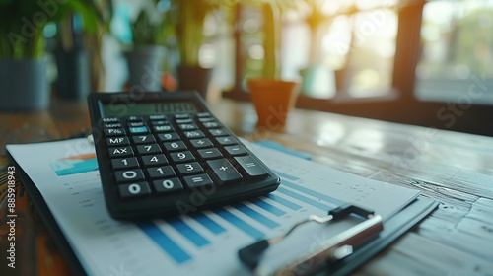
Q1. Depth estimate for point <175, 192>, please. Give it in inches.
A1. 11.7

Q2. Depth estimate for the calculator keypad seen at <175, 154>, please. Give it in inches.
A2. 13.6

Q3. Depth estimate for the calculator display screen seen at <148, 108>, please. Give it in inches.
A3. 17.0

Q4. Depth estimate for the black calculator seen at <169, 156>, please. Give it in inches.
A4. 13.5

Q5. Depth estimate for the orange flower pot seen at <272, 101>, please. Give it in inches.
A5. 24.7

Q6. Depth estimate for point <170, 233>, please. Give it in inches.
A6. 10.9

